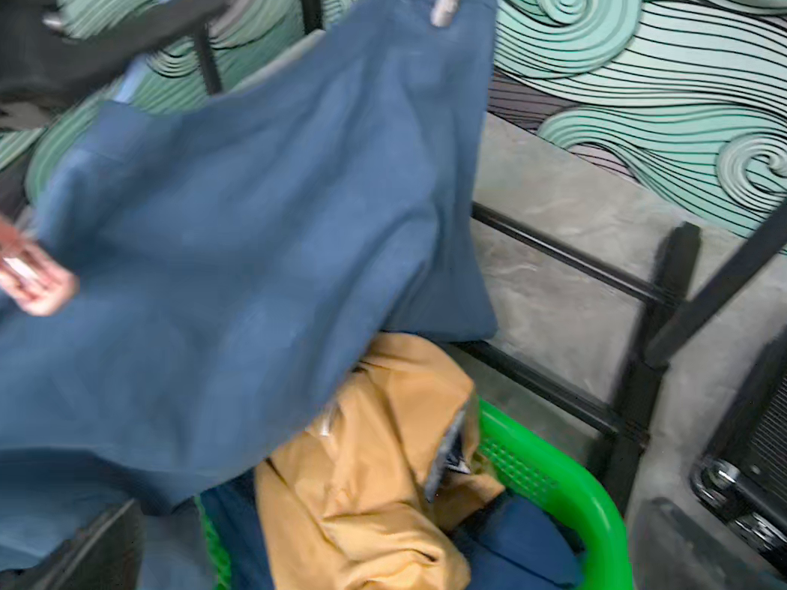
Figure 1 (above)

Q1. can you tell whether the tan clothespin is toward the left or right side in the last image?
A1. left

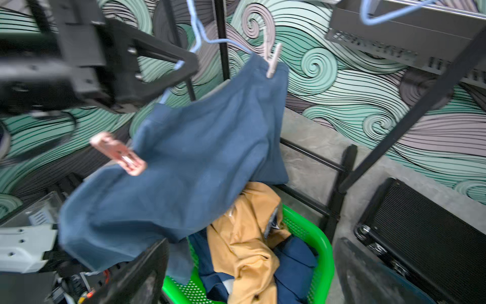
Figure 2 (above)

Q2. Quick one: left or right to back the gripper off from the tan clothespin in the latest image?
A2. right

